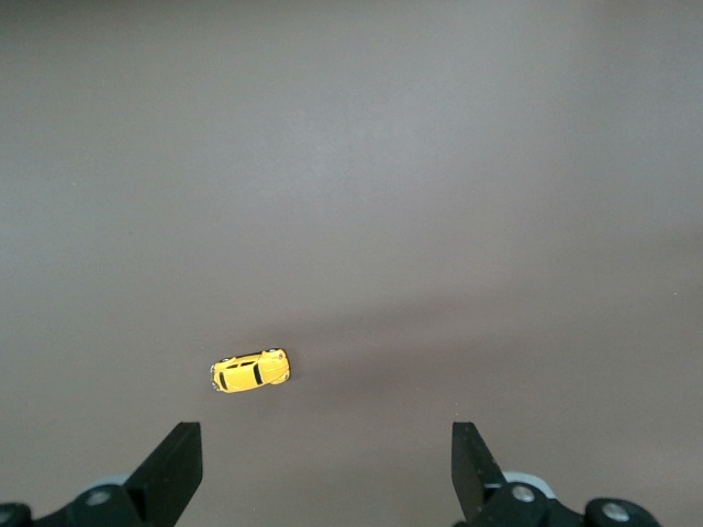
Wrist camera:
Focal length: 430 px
Along the viewing direction, how far away is the car at 250,371?
(A) 579 mm
(B) 337 mm
Answer: A
From where this photo was taken, how far away is the spot at pixel 281,490?
(A) 328 mm
(B) 87 mm
(C) 638 mm
(D) 169 mm
Answer: C
From where this photo was taken, how far away is the spot at pixel 29,63?
(A) 556 mm
(B) 344 mm
(C) 212 mm
Answer: A
Tell me if the spot at pixel 394,321 is nearer to the camera than 400 mm.
(A) No
(B) Yes
Answer: A
How far is the spot at pixel 169,44 from where the picture was taken?
(A) 1856 mm
(B) 1238 mm
(C) 550 mm
(D) 825 mm
Answer: C
